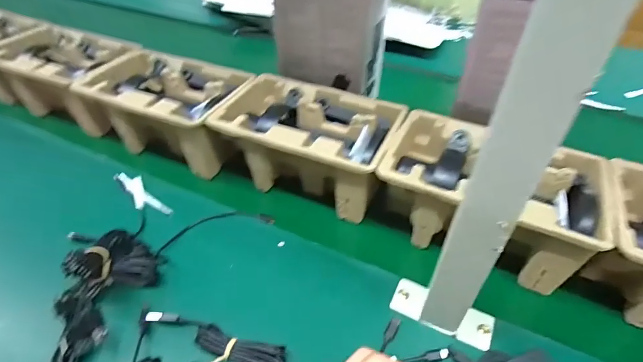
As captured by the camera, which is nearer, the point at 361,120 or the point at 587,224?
the point at 587,224

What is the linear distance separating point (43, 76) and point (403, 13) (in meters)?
0.804

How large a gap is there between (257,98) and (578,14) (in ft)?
1.384

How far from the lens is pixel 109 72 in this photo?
57.4 centimetres

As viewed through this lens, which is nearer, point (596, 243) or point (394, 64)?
point (596, 243)

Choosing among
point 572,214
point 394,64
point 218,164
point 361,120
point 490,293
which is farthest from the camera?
point 394,64

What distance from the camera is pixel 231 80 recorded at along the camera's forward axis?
57.4 cm

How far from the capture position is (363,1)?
0.530 metres

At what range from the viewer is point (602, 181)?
0.404 meters

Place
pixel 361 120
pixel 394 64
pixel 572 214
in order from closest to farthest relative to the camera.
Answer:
1. pixel 572 214
2. pixel 361 120
3. pixel 394 64

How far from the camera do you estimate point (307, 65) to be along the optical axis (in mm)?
596

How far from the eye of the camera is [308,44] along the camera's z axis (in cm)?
57.1

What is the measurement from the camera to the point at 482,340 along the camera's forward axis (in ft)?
1.224

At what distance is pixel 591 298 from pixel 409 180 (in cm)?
26.2

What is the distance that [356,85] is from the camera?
591 mm

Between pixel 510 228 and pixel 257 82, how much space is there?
0.396 meters

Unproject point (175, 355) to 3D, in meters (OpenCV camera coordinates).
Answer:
(-0.133, 0.160, 0.344)

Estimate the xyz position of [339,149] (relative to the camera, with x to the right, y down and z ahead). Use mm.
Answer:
(20, -36, 428)

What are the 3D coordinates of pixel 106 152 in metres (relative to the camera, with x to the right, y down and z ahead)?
(-0.330, -0.043, 0.578)

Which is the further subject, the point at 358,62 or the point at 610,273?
the point at 358,62

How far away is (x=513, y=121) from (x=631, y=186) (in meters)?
0.308

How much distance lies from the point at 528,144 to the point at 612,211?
229 mm

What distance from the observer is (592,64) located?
0.186 meters
